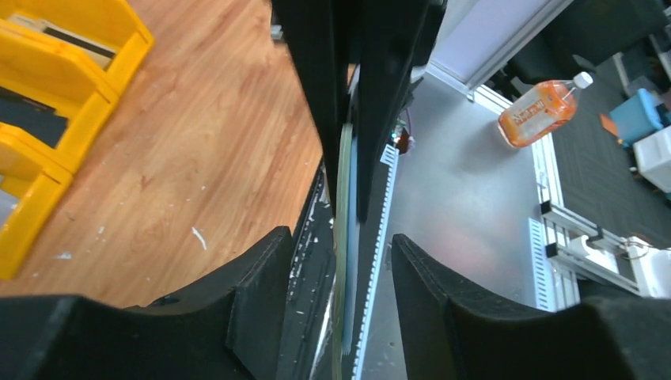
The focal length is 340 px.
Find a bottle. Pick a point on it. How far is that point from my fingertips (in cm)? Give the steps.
Where the fingertips would meet: at (339, 236), depth ~ 14.9 cm
Bottle: at (546, 107), depth ~ 73.6 cm
Ahead = object depth - fingertip depth = 73.6 - 14.9 = 58.7 cm
Right of the fingertips ~ 44.6 cm
Down from the fingertips ~ -20.6 cm
Straight-line distance = sqrt(ahead**2 + right**2 + down**2) = sqrt(58.7**2 + 44.6**2 + (-20.6)**2) = 76.5 cm
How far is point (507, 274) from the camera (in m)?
0.639
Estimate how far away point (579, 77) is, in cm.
70.3
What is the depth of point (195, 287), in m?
0.085
